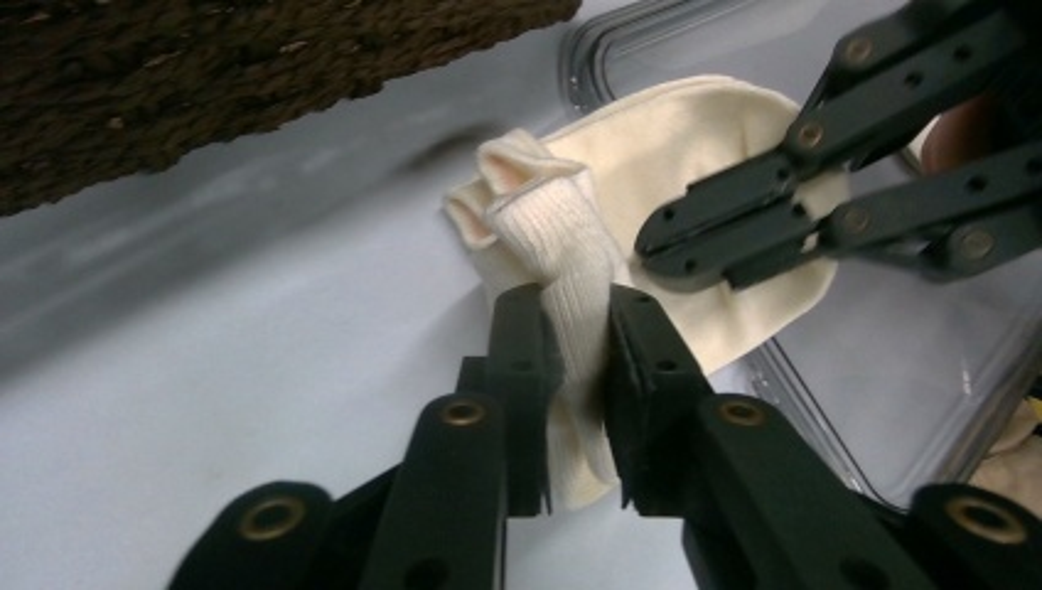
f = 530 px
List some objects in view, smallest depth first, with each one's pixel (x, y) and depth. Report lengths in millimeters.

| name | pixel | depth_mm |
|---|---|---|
| brown woven basket | [92, 92] | 95 |
| clear plastic container | [900, 382] | 192 |

